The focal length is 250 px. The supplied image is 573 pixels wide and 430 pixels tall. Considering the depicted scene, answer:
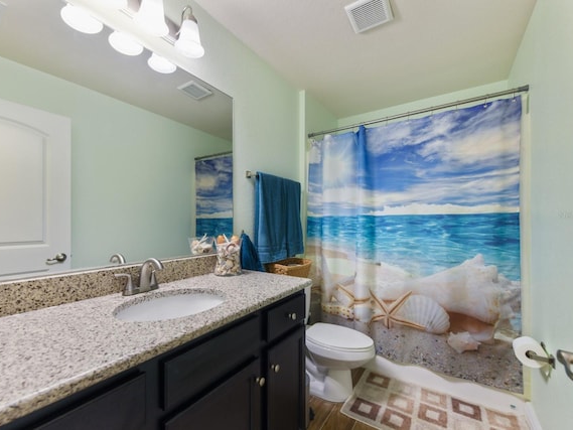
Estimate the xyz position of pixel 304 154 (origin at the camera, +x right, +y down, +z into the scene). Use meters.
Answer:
(0.15, -0.52, 2.16)

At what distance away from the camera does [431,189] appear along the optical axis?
5.74 ft

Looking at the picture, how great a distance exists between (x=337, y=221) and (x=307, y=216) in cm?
28

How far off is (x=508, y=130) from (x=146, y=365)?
6.85ft

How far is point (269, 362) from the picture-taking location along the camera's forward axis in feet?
3.18

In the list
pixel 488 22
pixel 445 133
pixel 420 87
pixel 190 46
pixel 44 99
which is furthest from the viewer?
pixel 420 87

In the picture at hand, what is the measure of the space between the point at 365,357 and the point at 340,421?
38 cm

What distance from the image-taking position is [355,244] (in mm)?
1961

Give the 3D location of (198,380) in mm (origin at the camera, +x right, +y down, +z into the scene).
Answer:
(-249, 466, 699)

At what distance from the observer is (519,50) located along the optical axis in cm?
159

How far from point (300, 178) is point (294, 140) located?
0.32 metres

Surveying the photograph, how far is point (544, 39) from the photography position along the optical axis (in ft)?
3.93

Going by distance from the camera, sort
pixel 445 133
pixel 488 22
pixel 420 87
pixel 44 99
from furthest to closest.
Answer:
pixel 420 87, pixel 445 133, pixel 488 22, pixel 44 99

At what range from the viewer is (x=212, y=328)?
0.72 metres

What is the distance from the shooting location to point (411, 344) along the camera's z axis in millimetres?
1782

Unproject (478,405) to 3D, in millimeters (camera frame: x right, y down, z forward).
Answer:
(1191, 1185, 1627)

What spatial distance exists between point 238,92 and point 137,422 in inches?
62.6

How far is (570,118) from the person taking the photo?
0.97 m

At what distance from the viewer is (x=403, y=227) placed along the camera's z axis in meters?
1.82

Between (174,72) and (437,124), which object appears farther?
(437,124)

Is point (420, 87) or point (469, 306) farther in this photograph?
point (420, 87)

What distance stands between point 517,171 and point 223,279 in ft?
5.81

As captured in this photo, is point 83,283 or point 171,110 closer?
point 83,283
